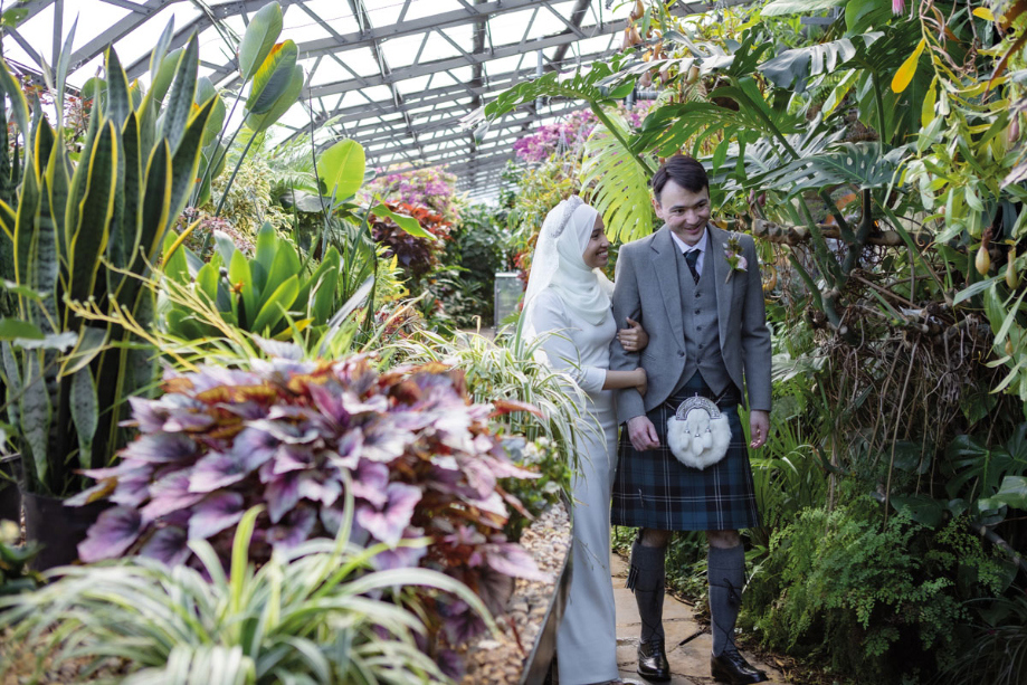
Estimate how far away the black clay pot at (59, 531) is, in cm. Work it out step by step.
Edge pixels: (23, 506), (107, 506)
Physical span ≈ 13.3 cm
Apparent span = 107 - 23 = 84 px
Focal length ≈ 810 px
Depth = focal length * physical span / apparent span = 810 * 13.3 / 84 = 128.2 cm
